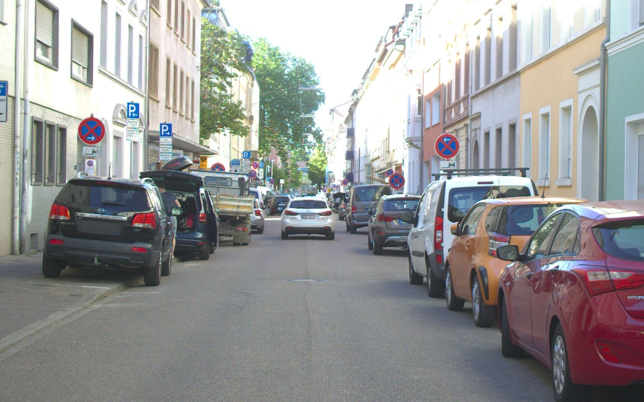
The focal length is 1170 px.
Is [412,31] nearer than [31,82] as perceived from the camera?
No

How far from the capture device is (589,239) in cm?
841

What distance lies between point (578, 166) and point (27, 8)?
501 inches

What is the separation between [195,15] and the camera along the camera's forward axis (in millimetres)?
57005

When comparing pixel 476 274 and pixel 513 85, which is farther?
pixel 513 85

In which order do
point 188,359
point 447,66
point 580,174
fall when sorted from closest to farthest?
1. point 188,359
2. point 580,174
3. point 447,66

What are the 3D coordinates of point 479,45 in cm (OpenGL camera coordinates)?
(578, 568, -4315)

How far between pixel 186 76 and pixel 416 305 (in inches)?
1546

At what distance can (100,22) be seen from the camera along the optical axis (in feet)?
108

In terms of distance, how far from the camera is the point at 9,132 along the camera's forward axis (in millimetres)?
23785

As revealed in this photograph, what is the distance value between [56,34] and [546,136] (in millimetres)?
12432

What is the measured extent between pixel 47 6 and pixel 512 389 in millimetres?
19303

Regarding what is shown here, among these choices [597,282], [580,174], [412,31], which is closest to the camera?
[597,282]

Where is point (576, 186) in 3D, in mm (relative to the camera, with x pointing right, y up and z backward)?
(5650, 330, -26112)

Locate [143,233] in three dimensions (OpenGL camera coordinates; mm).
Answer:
(-2777, -498, -18301)

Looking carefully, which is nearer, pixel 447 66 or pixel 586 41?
pixel 586 41

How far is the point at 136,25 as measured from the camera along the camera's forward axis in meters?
39.3

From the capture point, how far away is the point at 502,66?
3724cm

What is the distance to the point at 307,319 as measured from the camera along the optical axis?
13.9 m

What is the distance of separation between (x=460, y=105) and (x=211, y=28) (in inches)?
845

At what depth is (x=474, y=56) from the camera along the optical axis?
144 feet

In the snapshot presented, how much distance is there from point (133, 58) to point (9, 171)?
15.7 metres

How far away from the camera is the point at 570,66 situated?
2718 cm
